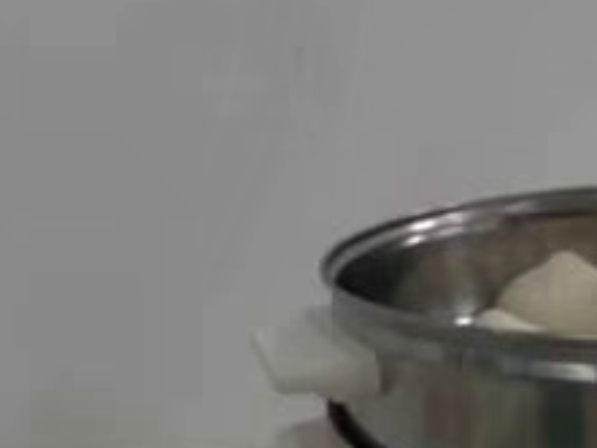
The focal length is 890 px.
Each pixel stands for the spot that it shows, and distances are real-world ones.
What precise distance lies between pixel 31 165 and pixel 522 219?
0.36 metres

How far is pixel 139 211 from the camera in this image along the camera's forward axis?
2.271 ft

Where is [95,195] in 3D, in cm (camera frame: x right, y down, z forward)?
(-15.9, -2.2, 68.4)

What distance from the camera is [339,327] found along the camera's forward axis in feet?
1.33

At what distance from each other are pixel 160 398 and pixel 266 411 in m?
0.09

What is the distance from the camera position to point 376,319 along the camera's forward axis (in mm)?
365

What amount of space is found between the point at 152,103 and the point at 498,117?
0.897 feet

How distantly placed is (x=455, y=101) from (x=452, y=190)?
0.231 ft

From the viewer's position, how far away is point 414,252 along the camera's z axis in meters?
0.52

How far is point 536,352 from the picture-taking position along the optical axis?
0.32 meters

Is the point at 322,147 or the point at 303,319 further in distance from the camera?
the point at 322,147

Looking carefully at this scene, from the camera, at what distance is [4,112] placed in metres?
0.66

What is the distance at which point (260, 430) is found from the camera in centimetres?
74.4

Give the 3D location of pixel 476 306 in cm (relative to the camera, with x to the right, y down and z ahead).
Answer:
(10.4, 5.0, 53.8)

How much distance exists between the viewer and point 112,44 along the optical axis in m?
0.67

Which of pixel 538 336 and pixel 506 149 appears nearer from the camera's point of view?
pixel 538 336

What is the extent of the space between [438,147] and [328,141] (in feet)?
0.29

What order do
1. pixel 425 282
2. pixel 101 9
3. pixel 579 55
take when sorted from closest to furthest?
pixel 425 282, pixel 101 9, pixel 579 55

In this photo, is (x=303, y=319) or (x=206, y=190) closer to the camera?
(x=303, y=319)

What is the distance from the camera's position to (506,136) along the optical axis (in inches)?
28.89

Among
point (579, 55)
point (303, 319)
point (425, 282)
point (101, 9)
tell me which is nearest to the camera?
point (303, 319)

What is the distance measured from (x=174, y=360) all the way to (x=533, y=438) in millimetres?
436

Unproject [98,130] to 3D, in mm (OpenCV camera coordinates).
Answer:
(-154, -71, 676)
